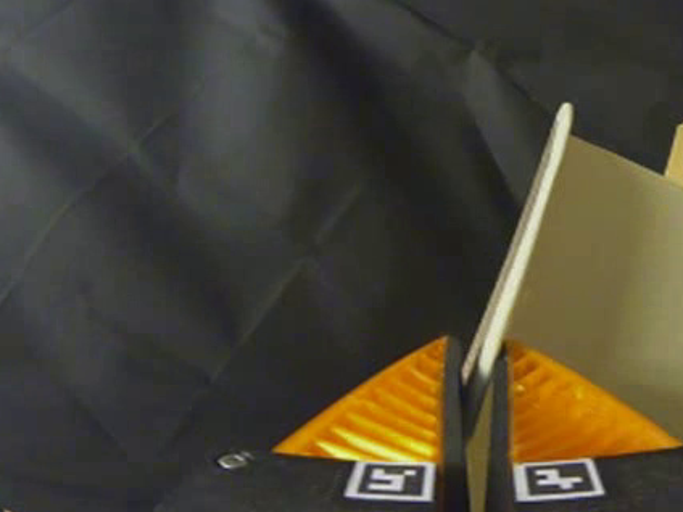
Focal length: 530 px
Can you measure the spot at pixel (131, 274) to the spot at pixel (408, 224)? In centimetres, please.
48.7 centimetres
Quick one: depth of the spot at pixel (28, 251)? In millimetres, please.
679 millimetres
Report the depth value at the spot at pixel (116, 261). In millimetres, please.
726 millimetres
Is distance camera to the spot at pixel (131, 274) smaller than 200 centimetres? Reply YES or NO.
YES
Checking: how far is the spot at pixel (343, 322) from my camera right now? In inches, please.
33.5 inches
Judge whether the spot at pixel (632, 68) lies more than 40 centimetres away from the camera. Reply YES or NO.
YES
